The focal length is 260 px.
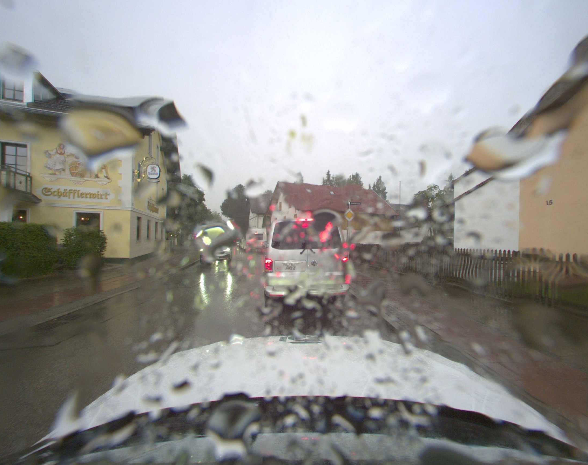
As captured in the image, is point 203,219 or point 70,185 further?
point 203,219

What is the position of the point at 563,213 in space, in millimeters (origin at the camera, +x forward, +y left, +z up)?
(6876, -7140, 487)

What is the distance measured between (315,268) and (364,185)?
1095 cm

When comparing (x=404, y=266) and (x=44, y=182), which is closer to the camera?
(x=404, y=266)

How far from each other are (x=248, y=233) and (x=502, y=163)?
2320 cm

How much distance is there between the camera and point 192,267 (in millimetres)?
14793

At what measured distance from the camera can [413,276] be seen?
29.0 ft

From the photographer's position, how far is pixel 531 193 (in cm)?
761

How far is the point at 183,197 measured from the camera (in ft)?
94.3

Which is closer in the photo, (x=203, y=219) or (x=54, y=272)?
(x=54, y=272)

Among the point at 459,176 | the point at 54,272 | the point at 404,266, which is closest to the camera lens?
the point at 404,266

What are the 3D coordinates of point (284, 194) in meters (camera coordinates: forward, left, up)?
(38.36, 1.44, 5.47)

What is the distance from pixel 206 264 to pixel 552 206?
51.2 ft

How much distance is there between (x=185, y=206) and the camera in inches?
1160

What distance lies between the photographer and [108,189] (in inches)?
512

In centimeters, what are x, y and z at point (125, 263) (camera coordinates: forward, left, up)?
(1317, 844, -152)

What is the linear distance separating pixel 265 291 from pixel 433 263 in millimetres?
5310

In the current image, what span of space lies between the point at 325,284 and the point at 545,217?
6869mm

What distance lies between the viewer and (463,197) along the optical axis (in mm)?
19922

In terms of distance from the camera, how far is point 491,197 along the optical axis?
60.2 feet

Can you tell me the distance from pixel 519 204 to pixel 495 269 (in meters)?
3.71

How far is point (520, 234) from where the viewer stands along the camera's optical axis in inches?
308

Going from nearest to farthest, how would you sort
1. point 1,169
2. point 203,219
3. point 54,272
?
point 54,272 → point 1,169 → point 203,219
